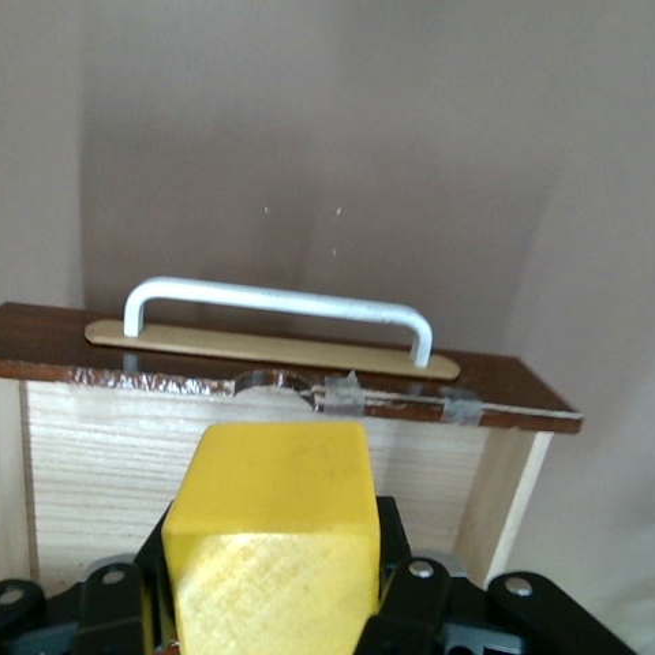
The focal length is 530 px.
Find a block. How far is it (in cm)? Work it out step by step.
Pixel: (273, 531)
Edge pixels: (164, 538), (378, 538)
Size in the image = 378 - 164 = 214 px
Actual size ≈ 4.6 cm
Distance = focal length * actual size / size in the image = 530 * 4.6 / 214 = 11.4 cm
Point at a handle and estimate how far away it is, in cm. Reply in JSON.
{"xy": [157, 287], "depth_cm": 26.7}
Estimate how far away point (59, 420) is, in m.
0.33
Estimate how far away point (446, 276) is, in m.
0.43
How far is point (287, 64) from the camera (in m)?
0.36
